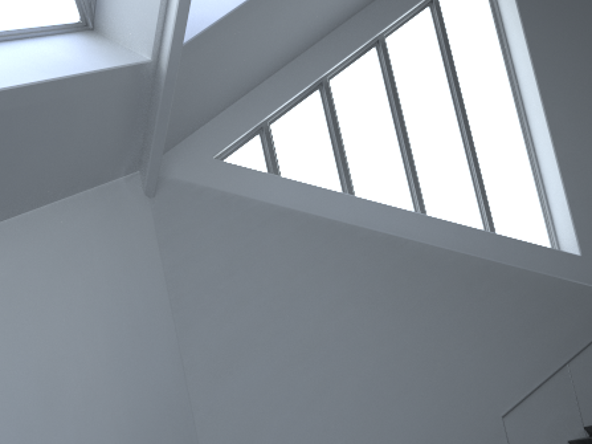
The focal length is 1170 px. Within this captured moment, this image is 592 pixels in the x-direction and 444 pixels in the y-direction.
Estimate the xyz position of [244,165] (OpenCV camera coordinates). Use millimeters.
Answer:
(-859, -933, 19490)

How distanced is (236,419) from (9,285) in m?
4.97

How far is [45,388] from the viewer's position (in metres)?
14.0

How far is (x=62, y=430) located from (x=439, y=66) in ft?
34.9

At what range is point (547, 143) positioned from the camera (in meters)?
21.5

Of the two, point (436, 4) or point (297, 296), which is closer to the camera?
point (297, 296)

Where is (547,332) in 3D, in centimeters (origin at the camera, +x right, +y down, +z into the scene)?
(420, 187, 2028)

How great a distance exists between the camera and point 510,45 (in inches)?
873

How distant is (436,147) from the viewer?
21135 millimetres

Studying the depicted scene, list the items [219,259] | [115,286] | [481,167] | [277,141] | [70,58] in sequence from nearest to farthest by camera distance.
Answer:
[70,58], [115,286], [219,259], [277,141], [481,167]

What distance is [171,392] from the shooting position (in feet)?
55.5

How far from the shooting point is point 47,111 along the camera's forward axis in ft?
46.4

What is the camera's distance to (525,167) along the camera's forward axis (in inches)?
858

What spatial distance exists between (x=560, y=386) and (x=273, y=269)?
5.40 metres

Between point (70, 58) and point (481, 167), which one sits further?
point (481, 167)

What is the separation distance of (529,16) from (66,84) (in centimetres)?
1051

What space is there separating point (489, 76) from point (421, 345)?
5570 millimetres

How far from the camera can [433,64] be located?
70.8 ft

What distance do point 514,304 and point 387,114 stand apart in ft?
12.8

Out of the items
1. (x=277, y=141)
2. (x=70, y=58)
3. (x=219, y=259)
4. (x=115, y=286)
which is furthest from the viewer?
(x=277, y=141)

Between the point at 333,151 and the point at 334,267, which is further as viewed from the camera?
the point at 333,151

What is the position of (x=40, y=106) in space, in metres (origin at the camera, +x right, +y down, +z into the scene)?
(-3.05, -1.38, 13.92)

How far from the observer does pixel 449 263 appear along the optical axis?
19.9m
